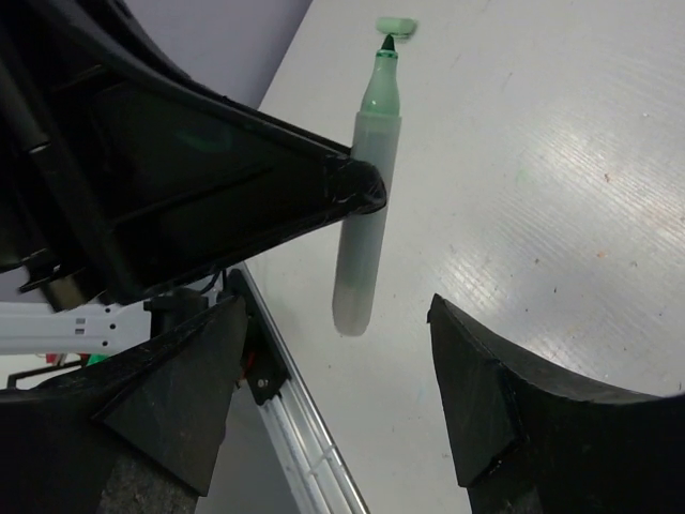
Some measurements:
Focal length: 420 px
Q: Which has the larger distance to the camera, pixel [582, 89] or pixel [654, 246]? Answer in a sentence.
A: Between pixel [582, 89] and pixel [654, 246], the more distant from the lens is pixel [582, 89].
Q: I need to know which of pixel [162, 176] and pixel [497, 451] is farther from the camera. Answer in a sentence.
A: In terms of distance to the camera, between pixel [162, 176] and pixel [497, 451] the larger belongs to pixel [162, 176].
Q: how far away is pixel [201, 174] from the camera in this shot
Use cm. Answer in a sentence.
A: Looking through the camera, pixel [201, 174] is about 12 cm away.
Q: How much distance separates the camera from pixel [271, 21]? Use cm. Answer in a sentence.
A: Seen from the camera, pixel [271, 21] lies at a depth of 62 cm.
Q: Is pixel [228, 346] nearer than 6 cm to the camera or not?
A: no
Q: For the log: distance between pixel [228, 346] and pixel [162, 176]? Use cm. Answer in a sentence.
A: The vector from pixel [228, 346] to pixel [162, 176] has a length of 5 cm.
